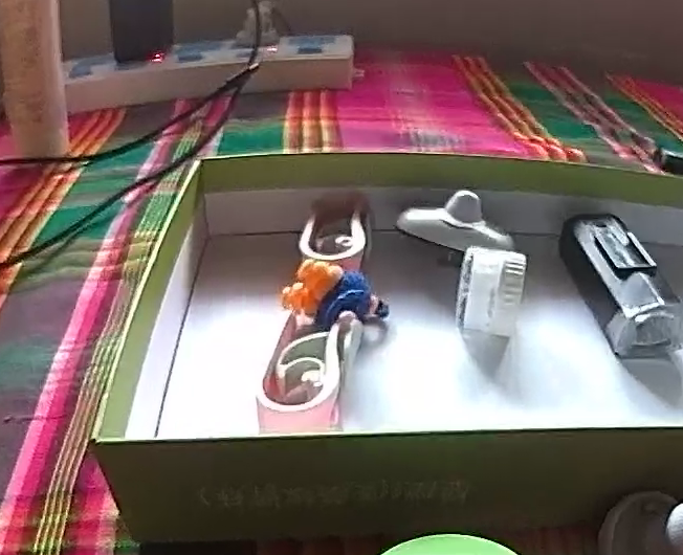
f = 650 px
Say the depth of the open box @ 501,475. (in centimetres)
13.0
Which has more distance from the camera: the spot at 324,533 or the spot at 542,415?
spot at 542,415
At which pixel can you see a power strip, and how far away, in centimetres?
207,67, 42.4cm
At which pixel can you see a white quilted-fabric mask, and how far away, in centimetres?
can't see any white quilted-fabric mask
